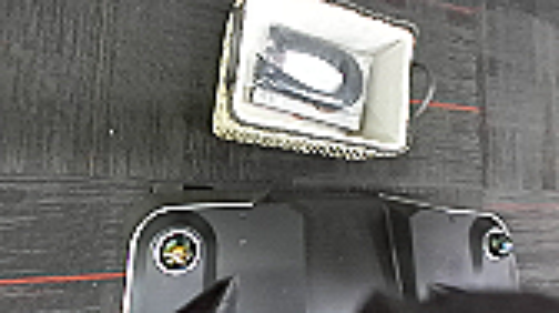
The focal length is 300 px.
[request] Distance of the dark carpet at 101,101 from the lens? In centimetres, please. Roughly is fine. Spell it out.
[reply] Fifty-nine centimetres.
[request] Distance of the basket at 251,134 from the lens? In centimetres, please. Roughly is fine. Spell it out.
[reply] Sixty centimetres.
[request] Distance of the point at 234,38 from the lens? In centimetres, please. Roughly is fine. Spell it out.
[reply] Fifty-three centimetres.
[request] Distance of the point at 221,128 from the lens? In centimetres, please. Roughly is fine. Spell it out.
[reply] Fifty-nine centimetres.
[request] Distance of the point at 484,54 from the lens? In centimetres, please. Roughly is fine. Spell it out.
[reply] Ninety-seven centimetres.
